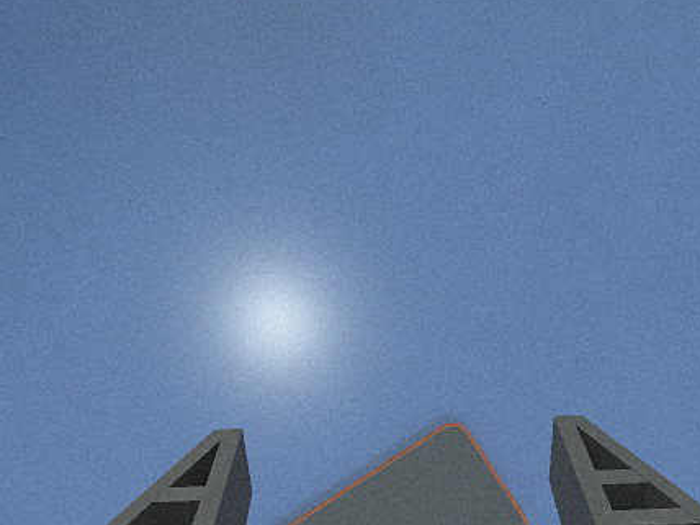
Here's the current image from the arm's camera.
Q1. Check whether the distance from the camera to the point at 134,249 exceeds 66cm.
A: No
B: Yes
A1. A

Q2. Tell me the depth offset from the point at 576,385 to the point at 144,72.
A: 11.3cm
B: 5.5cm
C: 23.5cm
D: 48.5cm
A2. A

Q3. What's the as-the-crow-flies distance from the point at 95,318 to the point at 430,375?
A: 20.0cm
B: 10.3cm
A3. A

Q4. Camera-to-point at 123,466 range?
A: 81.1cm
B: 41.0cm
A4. B

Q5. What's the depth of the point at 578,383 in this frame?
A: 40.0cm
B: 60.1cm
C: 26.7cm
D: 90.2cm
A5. A

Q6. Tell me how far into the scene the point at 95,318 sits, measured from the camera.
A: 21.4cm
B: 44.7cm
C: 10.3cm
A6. B

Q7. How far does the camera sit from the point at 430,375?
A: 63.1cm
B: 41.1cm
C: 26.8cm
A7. B

